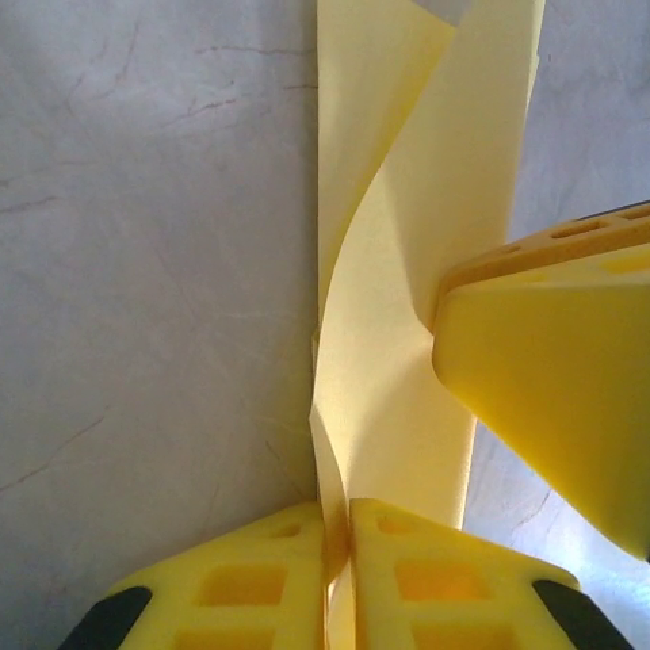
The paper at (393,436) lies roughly 2.0 cm from the fingertips.
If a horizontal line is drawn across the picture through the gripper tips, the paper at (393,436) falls above it.
